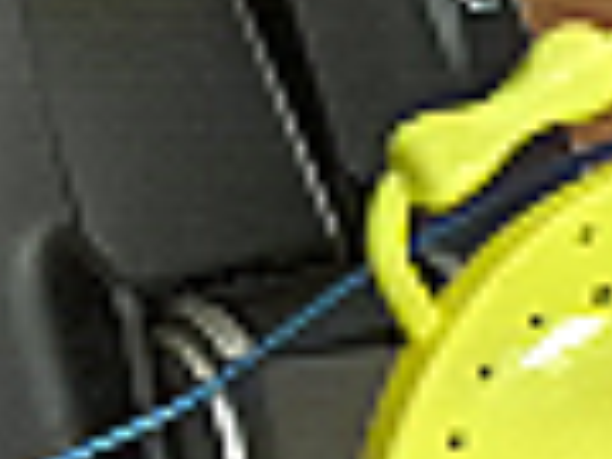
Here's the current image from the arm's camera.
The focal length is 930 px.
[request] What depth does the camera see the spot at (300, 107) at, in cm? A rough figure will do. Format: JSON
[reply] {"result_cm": 61}
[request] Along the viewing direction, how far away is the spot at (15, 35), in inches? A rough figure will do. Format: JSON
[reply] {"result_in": 19}
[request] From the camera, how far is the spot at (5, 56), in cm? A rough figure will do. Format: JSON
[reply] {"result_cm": 47}
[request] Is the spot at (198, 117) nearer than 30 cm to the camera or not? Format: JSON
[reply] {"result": false}
